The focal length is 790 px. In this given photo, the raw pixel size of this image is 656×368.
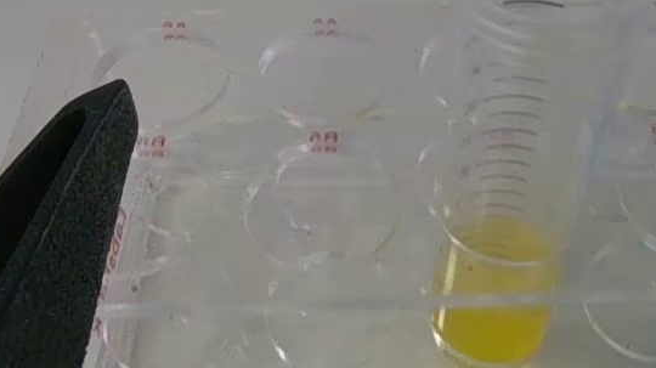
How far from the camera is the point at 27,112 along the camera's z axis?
0.899 ft

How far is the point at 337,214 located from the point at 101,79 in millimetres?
104

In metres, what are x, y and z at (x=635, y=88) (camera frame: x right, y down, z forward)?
(0.111, -0.035, 0.273)

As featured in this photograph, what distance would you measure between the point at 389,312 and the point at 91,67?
145 millimetres

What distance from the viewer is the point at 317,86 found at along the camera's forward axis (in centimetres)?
27.8

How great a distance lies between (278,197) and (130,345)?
61mm

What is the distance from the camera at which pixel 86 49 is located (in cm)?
29.6

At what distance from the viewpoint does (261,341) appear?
0.719ft

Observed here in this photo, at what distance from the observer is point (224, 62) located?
28.8 centimetres

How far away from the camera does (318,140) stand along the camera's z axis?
26.0 centimetres

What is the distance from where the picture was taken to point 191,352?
219mm

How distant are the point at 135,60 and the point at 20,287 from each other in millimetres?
222

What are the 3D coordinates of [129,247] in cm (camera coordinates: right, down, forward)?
(-5.8, 1.8, 24.0)

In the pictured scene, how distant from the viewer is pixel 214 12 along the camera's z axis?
30.7 cm

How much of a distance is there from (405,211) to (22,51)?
0.524 ft

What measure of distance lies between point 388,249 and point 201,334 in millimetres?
58

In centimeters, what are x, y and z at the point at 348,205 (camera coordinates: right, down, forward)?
(0.7, 0.6, 24.2)

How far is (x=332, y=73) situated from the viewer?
282mm
